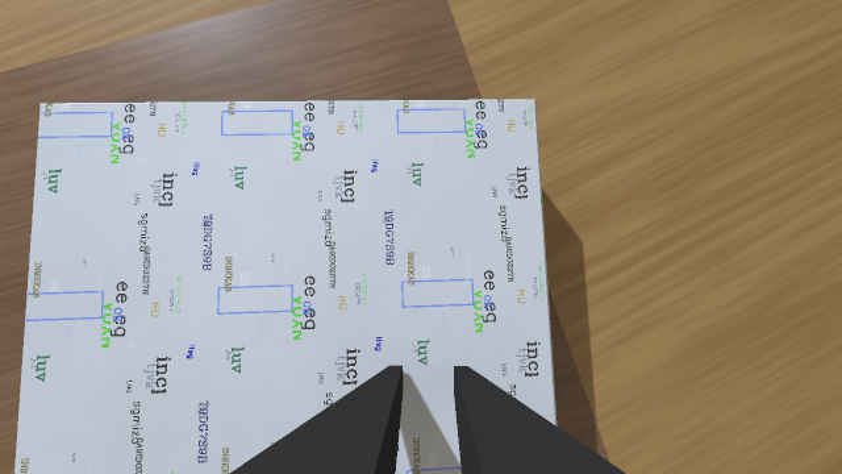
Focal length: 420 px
how far from the box @ (x=275, y=275) are the gripper tips right now
[A] 36 millimetres
[B] 23 millimetres
[C] 82 millimetres
[D] 54 millimetres
[D] 54 millimetres
what's the in-plane offset to pixel (x=690, y=327) from the tool tip's line
[A] right 105 millimetres, up 1 millimetre
[B] left 105 millimetres, up 1 millimetre
[A] right 105 millimetres, up 1 millimetre
How far does the hand need to go straight ahead to be even with pixel (x=690, y=327)?
[A] 49 millimetres
[B] 31 millimetres
[C] 20 millimetres
[D] 12 millimetres
[A] 49 millimetres
Robot, how far forward along the gripper's pointing direction is pixel (x=261, y=196) from your fingertips? Roughly is fine.
9 millimetres.
